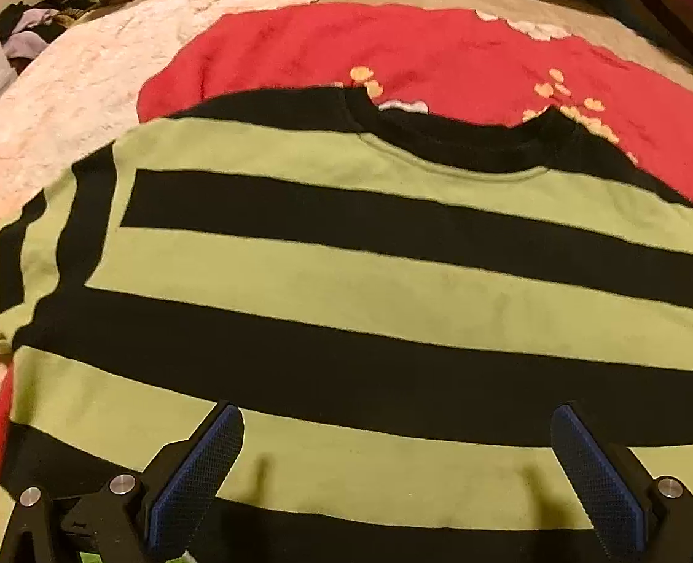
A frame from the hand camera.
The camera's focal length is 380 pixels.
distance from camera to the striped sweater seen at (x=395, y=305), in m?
0.17 m
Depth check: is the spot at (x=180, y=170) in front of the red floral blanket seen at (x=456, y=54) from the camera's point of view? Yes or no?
Yes
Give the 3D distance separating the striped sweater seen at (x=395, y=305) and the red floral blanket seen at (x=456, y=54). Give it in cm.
25 cm
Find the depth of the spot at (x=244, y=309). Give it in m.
0.17 m
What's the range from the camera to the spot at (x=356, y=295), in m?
0.17 m
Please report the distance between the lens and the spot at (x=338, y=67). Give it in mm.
273 mm
